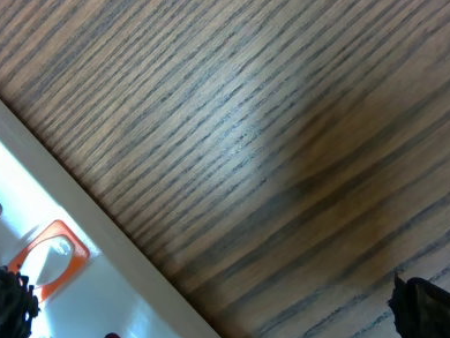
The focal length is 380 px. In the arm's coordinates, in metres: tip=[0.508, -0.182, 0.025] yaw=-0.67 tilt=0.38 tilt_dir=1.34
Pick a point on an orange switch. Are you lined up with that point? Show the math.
Orange switch: at (45, 260)
Spot straight below the gripper: (235, 256)
Offset right in the picture ≈ -0.054 m
Offset up in the picture ≈ 0.003 m
Picture right, in the arm's axes = (cos(yaw), sin(yaw)) = (cos(-0.67), sin(-0.67)) = (0.784, -0.621)
Picture up, in the arm's axes = (-sin(yaw), cos(yaw)) = (0.621, 0.784)
Move = offset right × picture right + offset up × picture up = -0.054 × (0.784, -0.621) + 0.003 × (0.621, 0.784) = (-0.040, 0.036) m
Goal = tip + move = (0.508, -0.182) + (-0.040, 0.036) = (0.468, -0.146) m
Length of the move = √((-0.040)² + 0.036²) = 0.054 m
Lined up (within 0.02 m)? 0.054 ≥ 0.02, so no
